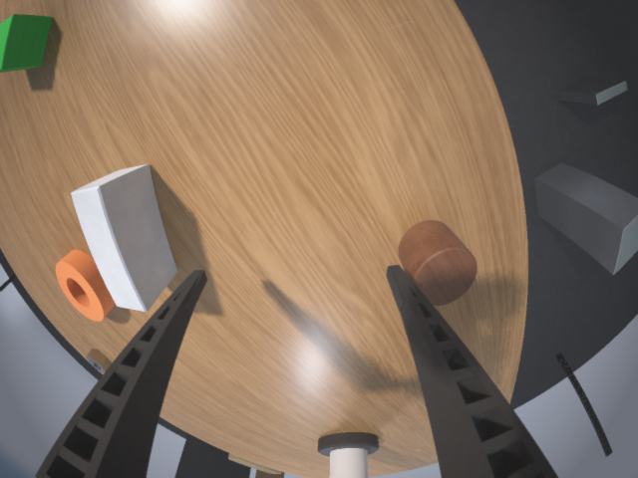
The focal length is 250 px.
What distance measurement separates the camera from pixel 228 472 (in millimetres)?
1510

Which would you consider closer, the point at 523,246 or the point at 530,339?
the point at 523,246

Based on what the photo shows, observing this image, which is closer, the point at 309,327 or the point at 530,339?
the point at 309,327

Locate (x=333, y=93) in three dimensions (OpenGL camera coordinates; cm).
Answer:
(0.6, 6.4, -9.8)

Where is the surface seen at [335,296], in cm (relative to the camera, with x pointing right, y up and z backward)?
(1.0, -3.5, -15.0)

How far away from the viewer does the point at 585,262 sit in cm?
114.8

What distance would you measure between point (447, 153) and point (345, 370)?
17.7 cm

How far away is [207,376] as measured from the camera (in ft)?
0.686

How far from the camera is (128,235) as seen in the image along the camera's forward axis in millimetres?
99

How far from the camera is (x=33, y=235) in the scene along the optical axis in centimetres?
14.1

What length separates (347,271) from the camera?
0.463 ft

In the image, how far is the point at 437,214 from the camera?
12.3 cm

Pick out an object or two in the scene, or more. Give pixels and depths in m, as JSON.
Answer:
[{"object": "nut", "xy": [99, 359], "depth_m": 0.214}, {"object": "block", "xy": [127, 236], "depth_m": 0.098}, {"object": "cylinder", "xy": [437, 261], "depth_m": 0.101}]

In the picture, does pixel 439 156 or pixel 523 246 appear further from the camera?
pixel 523 246

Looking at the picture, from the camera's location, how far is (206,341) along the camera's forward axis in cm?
17.9

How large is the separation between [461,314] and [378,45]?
174 millimetres

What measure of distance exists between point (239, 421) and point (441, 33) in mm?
424
